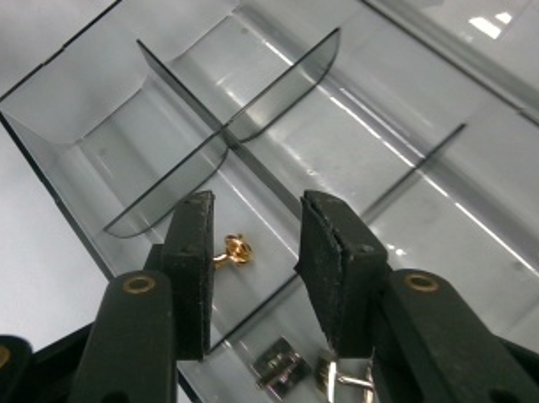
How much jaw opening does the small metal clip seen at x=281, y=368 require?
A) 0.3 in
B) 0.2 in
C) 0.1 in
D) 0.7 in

D

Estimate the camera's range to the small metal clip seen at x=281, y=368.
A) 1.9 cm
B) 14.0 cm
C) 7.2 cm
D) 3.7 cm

B

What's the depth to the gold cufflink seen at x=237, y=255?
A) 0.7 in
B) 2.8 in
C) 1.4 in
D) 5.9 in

D

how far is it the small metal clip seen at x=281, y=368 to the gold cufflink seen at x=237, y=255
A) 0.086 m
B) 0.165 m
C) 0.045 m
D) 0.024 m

C

